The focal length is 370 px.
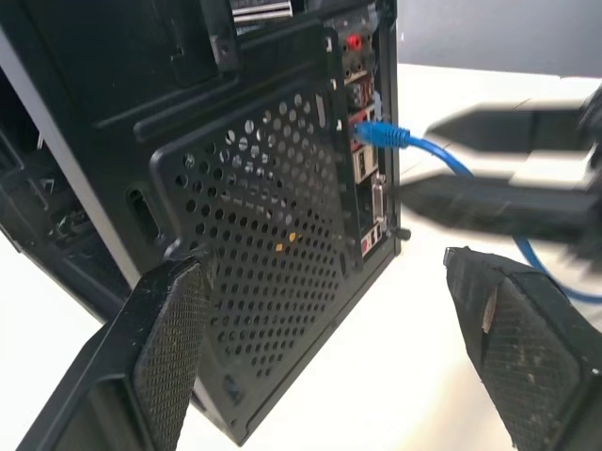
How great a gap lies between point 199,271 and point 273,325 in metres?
0.11

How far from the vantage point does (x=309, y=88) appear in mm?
168

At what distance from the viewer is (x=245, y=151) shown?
148 millimetres

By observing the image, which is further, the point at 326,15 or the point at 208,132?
the point at 326,15

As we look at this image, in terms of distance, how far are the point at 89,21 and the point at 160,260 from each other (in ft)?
0.25

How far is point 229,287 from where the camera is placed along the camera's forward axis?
15.9cm

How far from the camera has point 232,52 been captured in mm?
127

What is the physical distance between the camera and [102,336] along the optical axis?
0.06 metres

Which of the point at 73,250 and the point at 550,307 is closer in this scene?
the point at 550,307

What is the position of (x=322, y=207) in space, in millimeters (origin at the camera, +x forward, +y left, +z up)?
(200, -11, 11)

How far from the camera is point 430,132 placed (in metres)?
0.21

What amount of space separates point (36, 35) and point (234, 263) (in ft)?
0.33

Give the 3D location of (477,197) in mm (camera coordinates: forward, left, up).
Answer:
(122, -58, 10)

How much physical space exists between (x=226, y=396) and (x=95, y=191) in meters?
0.12

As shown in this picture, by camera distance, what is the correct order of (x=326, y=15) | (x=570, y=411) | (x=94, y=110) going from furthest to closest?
(x=326, y=15) → (x=94, y=110) → (x=570, y=411)

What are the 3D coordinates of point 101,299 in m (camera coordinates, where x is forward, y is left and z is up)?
(0.299, 0.162, -0.059)

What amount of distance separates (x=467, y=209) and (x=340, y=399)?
14.2cm

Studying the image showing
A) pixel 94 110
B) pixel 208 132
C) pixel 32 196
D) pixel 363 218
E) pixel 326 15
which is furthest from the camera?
pixel 32 196

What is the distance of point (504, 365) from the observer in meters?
0.07

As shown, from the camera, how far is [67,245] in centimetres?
37.0

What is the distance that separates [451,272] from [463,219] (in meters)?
0.04

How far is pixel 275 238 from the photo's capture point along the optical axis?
17.5 centimetres

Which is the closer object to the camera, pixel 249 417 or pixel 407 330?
pixel 249 417
